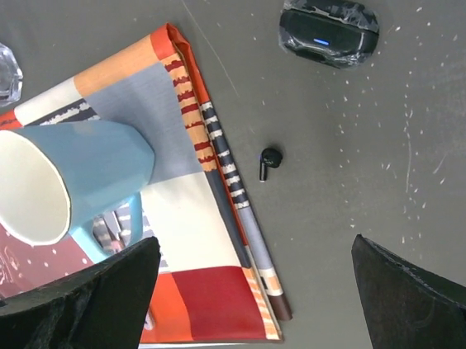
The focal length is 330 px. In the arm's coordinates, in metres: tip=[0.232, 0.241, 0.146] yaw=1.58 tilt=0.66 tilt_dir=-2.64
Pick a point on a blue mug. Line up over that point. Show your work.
Blue mug: pixel (68, 172)
Spot straight below the gripper: (313, 181)
Offset right in the image ≈ -0.136 m
Offset up in the image ≈ 0.018 m
Image right, in the arm's axes = (cos(yaw), sin(yaw)) = (cos(1.58), sin(1.58)) = (-0.009, 1.000)
Image up, in the arm's axes = (-sin(yaw), cos(yaw)) = (-1.000, -0.009)
Move = offset right × image right + offset up × image up = -0.136 × (-0.009, 1.000) + 0.018 × (-1.000, -0.009) = (-0.017, -0.136) m
Target = tip + move = (0.232, 0.241) + (-0.017, -0.136) = (0.215, 0.105) m
Length of the move = √((-0.017)² + (-0.136)²) = 0.137 m
Already lined up (within 0.02 m)? 0.137 ≥ 0.02, so no
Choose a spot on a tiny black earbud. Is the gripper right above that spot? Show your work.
Tiny black earbud: pixel (270, 157)
Spot straight below the gripper: (313, 181)
Offset right in the image ≈ -0.033 m
Offset up in the image ≈ 0.020 m
Image right, in the arm's axes = (cos(yaw), sin(yaw)) = (cos(1.58), sin(1.58)) = (-0.009, 1.000)
Image up, in the arm's axes = (-sin(yaw), cos(yaw)) = (-1.000, -0.009)
Move = offset right × image right + offset up × image up = -0.033 × (-0.009, 1.000) + 0.020 × (-1.000, -0.009) = (-0.020, -0.033) m
Target = tip + move = (0.232, 0.241) + (-0.020, -0.033) = (0.212, 0.208) m
Length of the move = √((-0.020)² + (-0.033)²) = 0.039 m
Lined up (within 0.02 m)? 0.039 ≥ 0.02, so no
